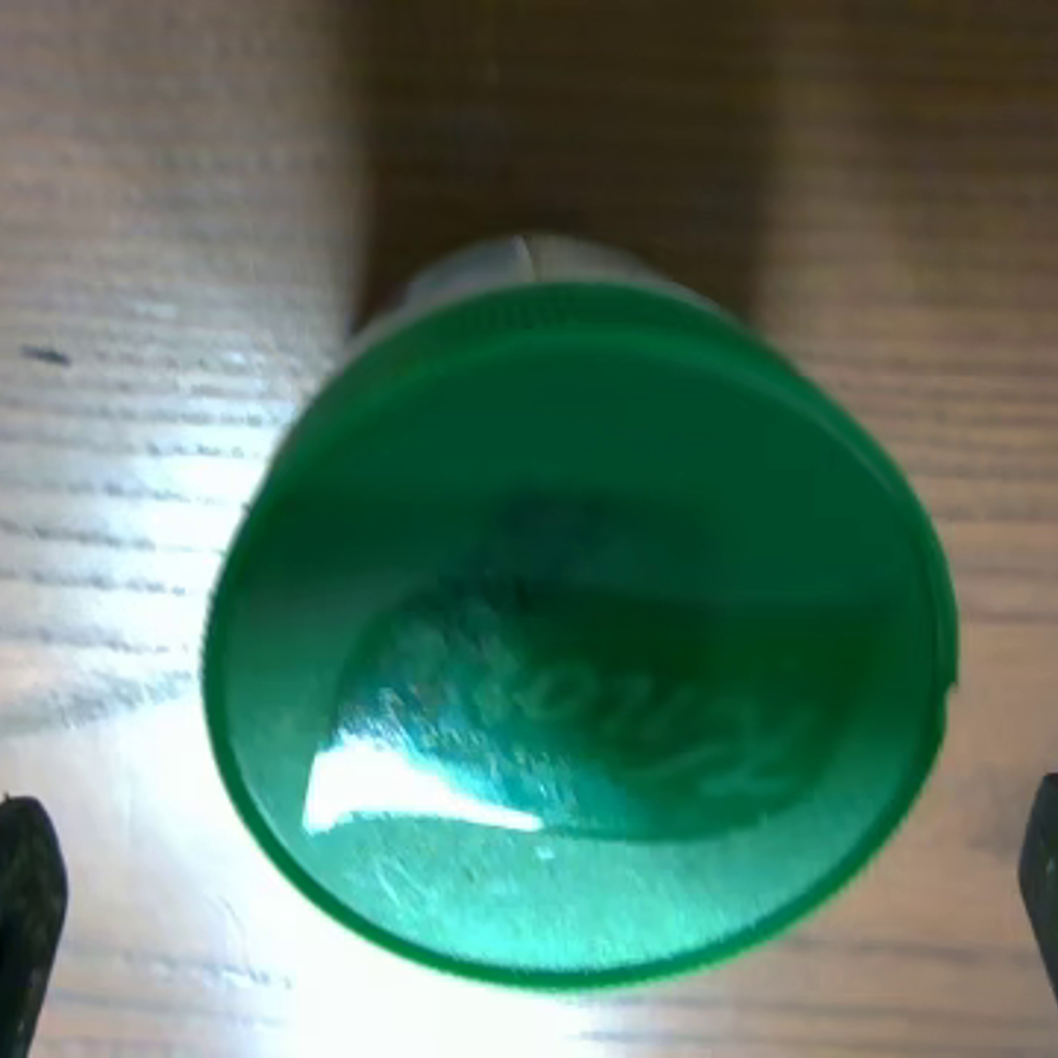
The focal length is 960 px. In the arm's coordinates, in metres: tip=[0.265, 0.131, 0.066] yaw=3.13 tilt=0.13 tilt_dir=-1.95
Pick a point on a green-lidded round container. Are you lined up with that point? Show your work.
Green-lidded round container: at (577, 706)
Where the gripper would land: (504, 587)
Offset right in the image ~ 0.005 m
Offset up in the image ~ 0.021 m, ignoring height (the point only appears below the landing spot because of the viewpoint)
Image right, in the arm's axes = (cos(yaw), sin(yaw)) = (cos(3.13), sin(3.13)) = (-1.000, 0.012)
Image up, in the arm's axes = (-sin(yaw), cos(yaw)) = (-0.012, -1.000)
Move = offset right * image right + offset up * image up = 0.005 * (-1.000, 0.012) + 0.021 * (-0.012, -1.000) = (-0.005, -0.021) m
New position = tip + move = (0.265, 0.131) + (-0.005, -0.021) = (0.260, 0.110) m
Distance to move = sqrt((-0.005)**2 + (-0.021)**2) = 0.022 m
Lined up (within 0.02 m)? 0.022 >= 0.02, so no
